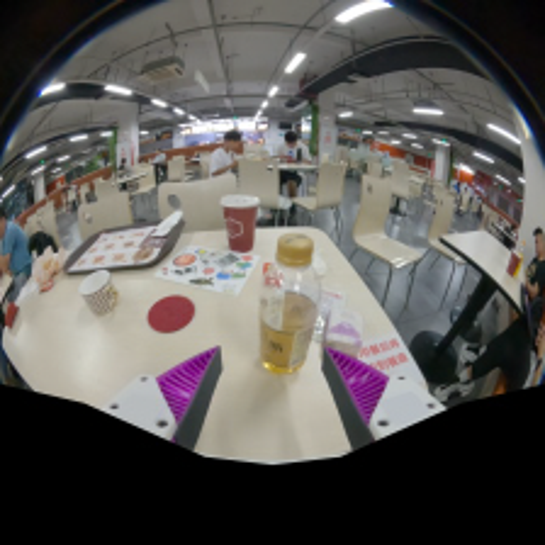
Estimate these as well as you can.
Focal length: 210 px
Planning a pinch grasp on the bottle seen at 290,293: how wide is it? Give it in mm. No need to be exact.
~50 mm
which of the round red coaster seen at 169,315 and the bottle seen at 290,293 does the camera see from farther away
the round red coaster
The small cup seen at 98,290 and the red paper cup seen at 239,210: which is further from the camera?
the red paper cup
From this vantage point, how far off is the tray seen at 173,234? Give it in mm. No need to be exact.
~537 mm
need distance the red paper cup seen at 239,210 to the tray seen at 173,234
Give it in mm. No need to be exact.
~223 mm
